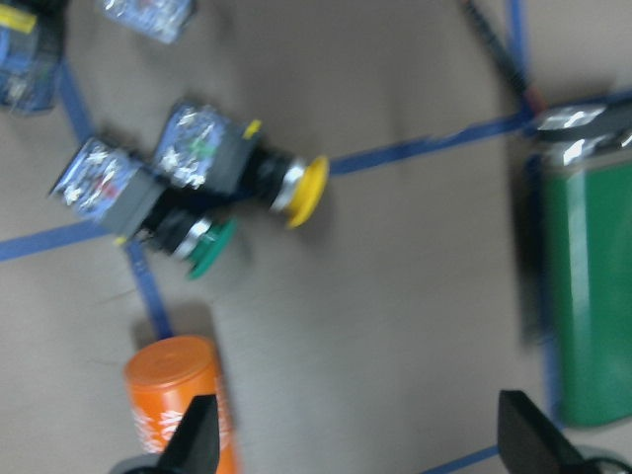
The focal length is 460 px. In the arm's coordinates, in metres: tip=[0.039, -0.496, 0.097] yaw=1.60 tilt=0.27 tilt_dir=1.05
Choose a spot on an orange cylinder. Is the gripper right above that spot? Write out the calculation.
Orange cylinder: at (176, 369)
Spot straight below the gripper: (294, 286)
Gap right in the picture ≈ -0.069 m
Gap up in the picture ≈ -0.026 m
Picture right, in the arm's axes = (cos(yaw), sin(yaw)) = (cos(1.60), sin(1.60)) = (-0.029, 1.000)
Picture up, in the arm's axes = (-sin(yaw), cos(yaw)) = (-1.000, -0.029)
Move = gap right · picture right + gap up · picture up = -0.069 · (-0.029, 1.000) + (-0.026) · (-1.000, -0.029) = (0.028, -0.068) m
New position = tip + move = (0.039, -0.496) + (0.028, -0.068) = (0.067, -0.564) m
Length of the move = √(0.028² + (-0.068)²) = 0.074 m
Lined up (within 0.02 m)? 0.074 ≥ 0.02, so no
